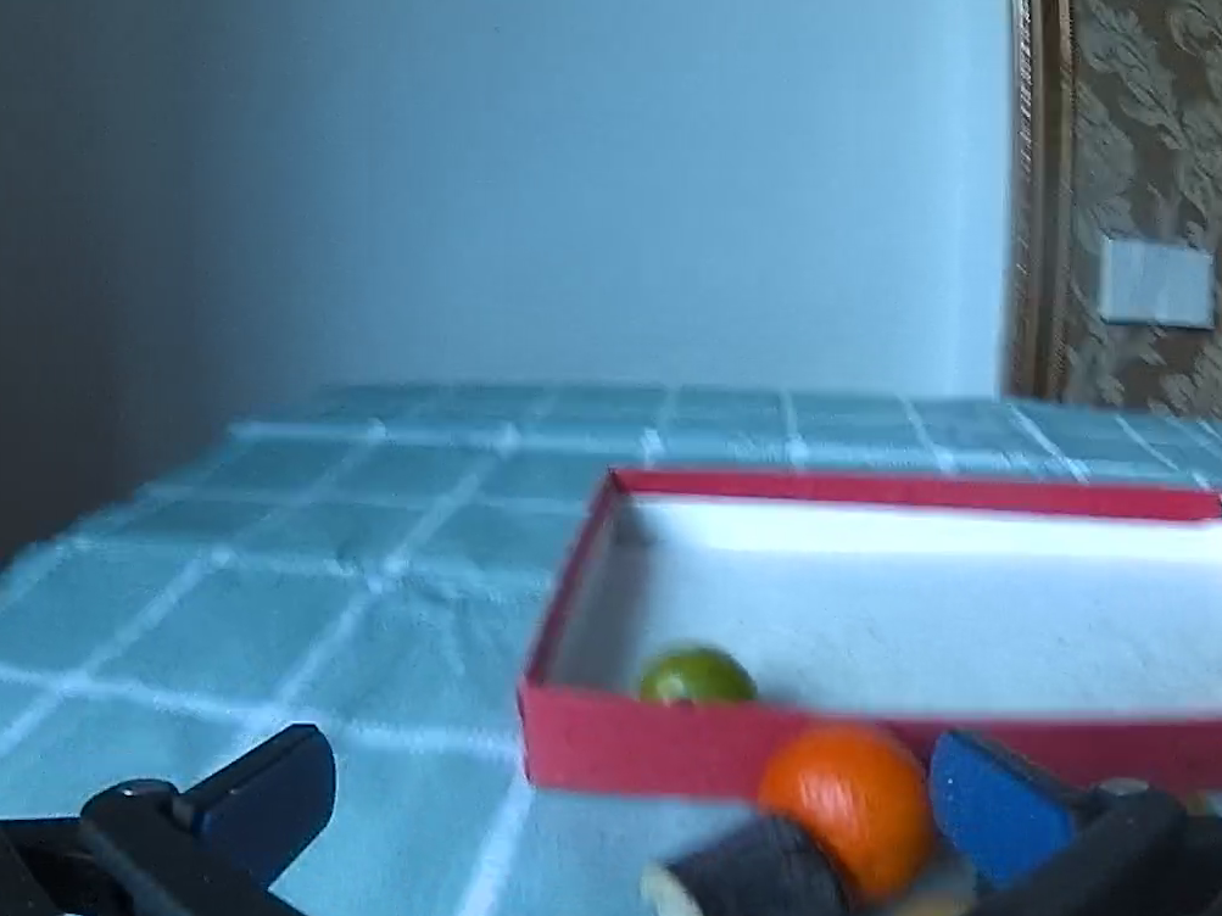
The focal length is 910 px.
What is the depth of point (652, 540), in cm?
40.4
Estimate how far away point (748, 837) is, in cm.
18.3
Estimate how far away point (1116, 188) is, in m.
0.846
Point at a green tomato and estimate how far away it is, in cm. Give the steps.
Location: (684, 672)
Opposite edges: (642, 674), (747, 674)
Size in pixels = 747 - 642 = 105 px
Physical size: about 3.0 cm
Distance = focal length * physical size / size in pixels = 910 * 3.0 / 105 = 26.0 cm
